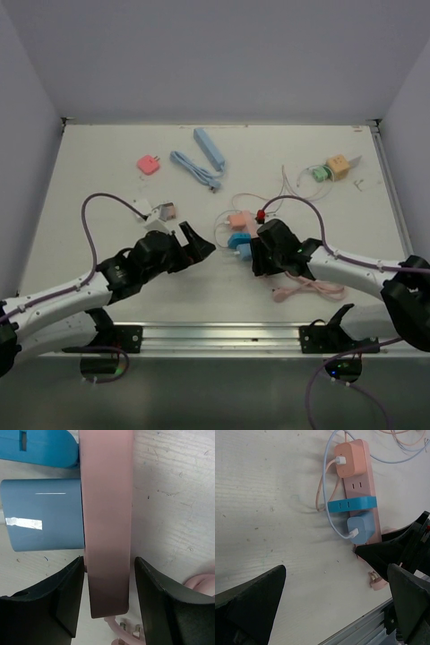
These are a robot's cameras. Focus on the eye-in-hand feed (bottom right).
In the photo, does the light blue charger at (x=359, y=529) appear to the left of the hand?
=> Nope
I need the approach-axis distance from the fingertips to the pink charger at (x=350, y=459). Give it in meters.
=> 0.164 meters
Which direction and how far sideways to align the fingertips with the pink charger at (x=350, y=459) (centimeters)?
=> 1.5 centimeters right
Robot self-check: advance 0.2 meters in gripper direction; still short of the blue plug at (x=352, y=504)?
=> Nope
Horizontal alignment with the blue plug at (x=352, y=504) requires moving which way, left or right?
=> Right
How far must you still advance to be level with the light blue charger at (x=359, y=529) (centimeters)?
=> 10.8 centimeters
